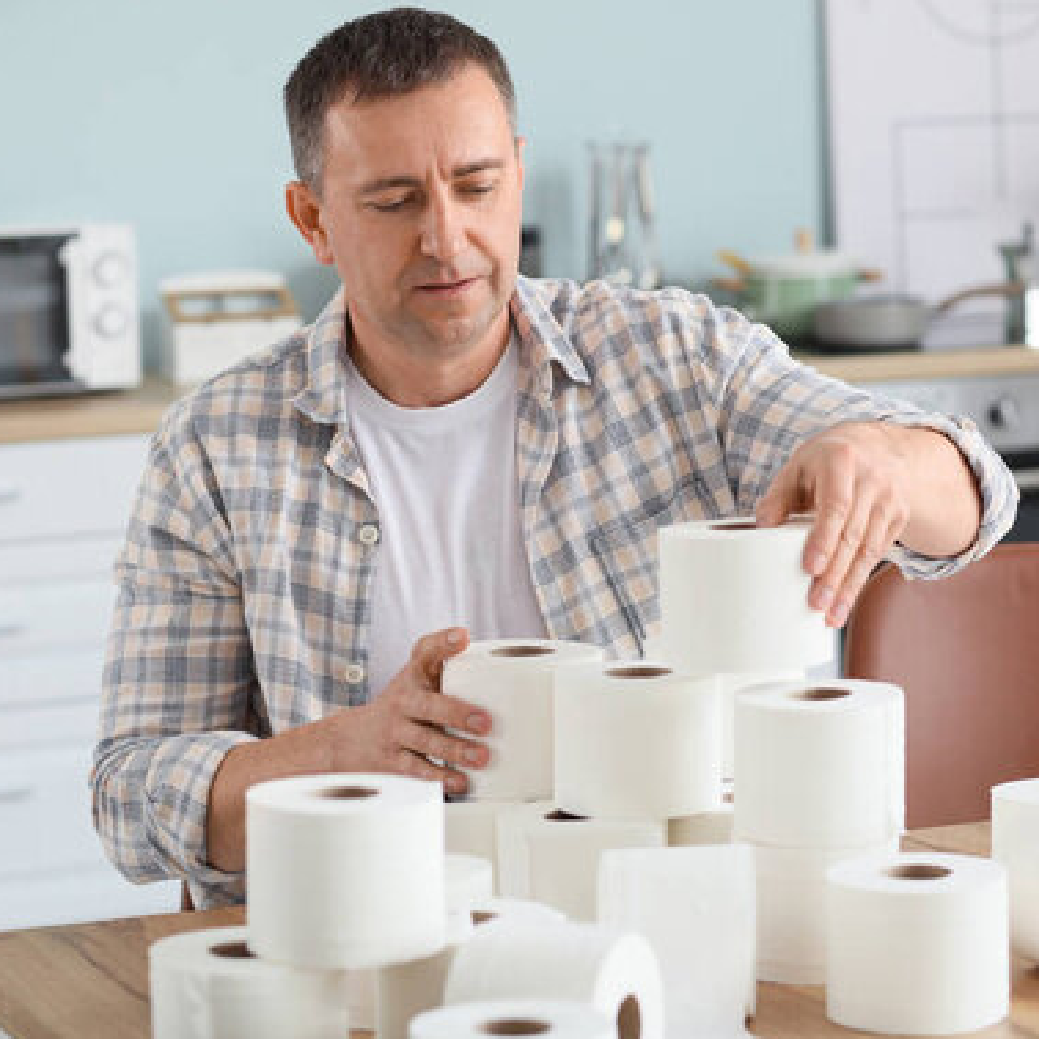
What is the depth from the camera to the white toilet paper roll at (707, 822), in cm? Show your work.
Edge pixels: (666, 824), (733, 824)
Physical size parallel to the image plane ≈ 4.5 cm
Apparent size = 733 − 666 = 67 px
Focal length ≈ 4000 px
Depth = focal length × physical size / apparent size = 4000 × 4.5 / 67 = 268.7 cm
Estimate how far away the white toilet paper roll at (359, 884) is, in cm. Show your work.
Edge pixels: (246, 872), (446, 872)
Physical size parallel to the image plane ≈ 11.9 cm
Apparent size = 446 − 246 = 200 px
Depth = focal length × physical size / apparent size = 4000 × 11.9 / 200 = 238.0 cm
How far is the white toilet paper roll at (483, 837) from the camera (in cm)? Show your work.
Edge pixels: (497, 802), (497, 879)
Physical size parallel to the image plane ≈ 5.2 cm
Apparent size = 879 − 802 = 77 px
Depth = focal length × physical size / apparent size = 4000 × 5.2 / 77 = 270.1 cm
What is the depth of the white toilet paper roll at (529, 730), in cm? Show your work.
Edge pixels: (446, 662), (603, 662)
Physical size parallel to the image plane ≈ 10.7 cm
Apparent size = 603 − 446 = 157 px
Depth = focal length × physical size / apparent size = 4000 × 10.7 / 157 = 272.6 cm
